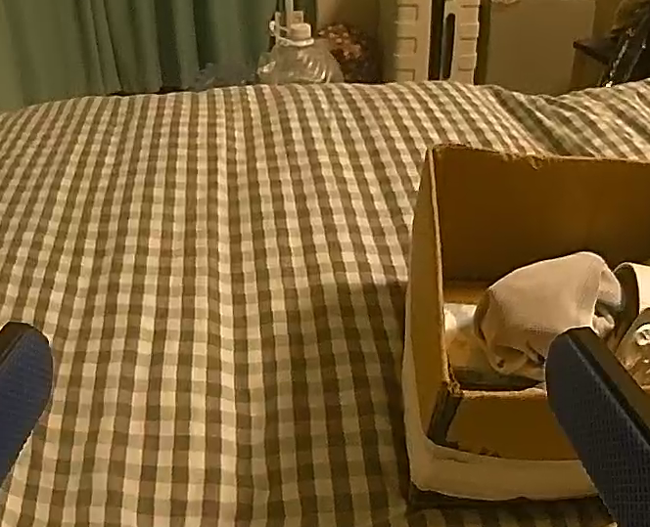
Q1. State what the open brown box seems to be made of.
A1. Cardboard

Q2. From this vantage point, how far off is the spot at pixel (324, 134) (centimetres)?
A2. 56.5

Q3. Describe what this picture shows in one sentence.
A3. An open box with some cloth items in it sits on a checked bedspread between two dark gripper fingers, with a green curtain and a clear plastic bottle in the background.

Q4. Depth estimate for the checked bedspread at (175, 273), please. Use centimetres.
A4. 43.7

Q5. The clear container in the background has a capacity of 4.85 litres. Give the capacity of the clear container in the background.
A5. 4.85 litres

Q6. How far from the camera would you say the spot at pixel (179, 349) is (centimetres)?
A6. 38.6

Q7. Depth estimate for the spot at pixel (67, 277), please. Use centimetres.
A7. 43.1

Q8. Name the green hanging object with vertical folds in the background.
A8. A curtain

